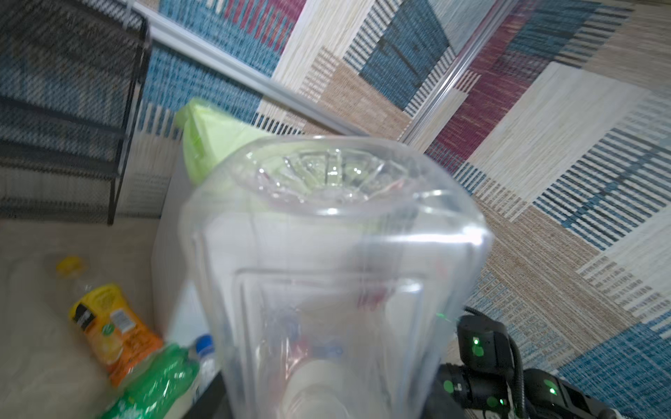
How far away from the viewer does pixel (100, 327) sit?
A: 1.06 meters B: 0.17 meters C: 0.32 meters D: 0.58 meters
C
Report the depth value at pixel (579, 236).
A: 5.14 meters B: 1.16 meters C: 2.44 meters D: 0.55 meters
D
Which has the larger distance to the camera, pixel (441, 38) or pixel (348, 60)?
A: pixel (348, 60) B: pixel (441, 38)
B
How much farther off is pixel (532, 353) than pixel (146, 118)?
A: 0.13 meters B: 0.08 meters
A
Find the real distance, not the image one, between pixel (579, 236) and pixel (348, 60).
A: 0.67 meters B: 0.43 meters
A
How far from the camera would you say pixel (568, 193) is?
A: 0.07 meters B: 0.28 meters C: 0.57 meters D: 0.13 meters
C
